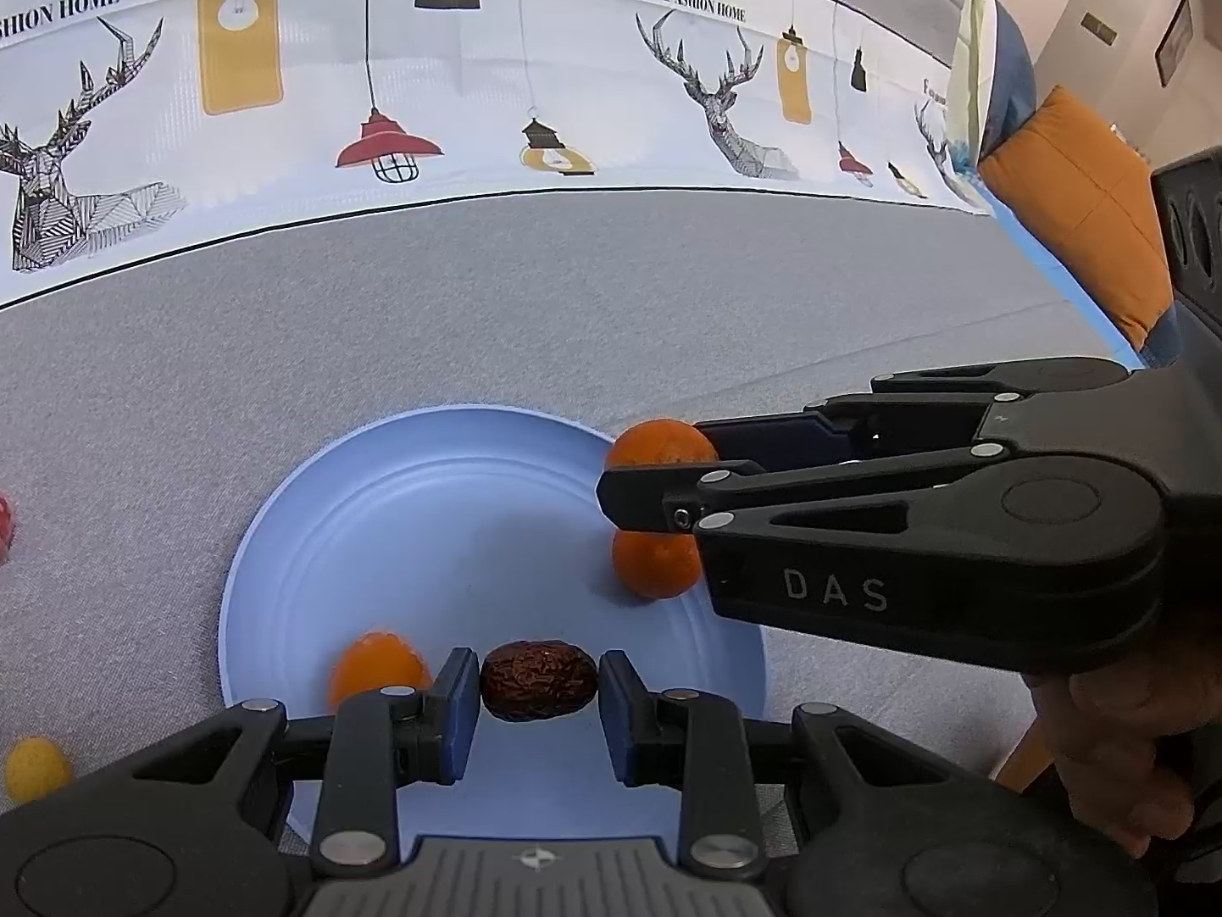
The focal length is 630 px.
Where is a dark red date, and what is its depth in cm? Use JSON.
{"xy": [538, 679], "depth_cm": 14.0}
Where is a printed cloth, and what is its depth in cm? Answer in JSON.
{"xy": [392, 98], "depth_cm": 39.3}
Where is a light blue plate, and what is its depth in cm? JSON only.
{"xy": [409, 522], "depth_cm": 24.6}
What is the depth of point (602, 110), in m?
0.484
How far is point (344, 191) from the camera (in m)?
0.369
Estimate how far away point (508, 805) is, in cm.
19.8
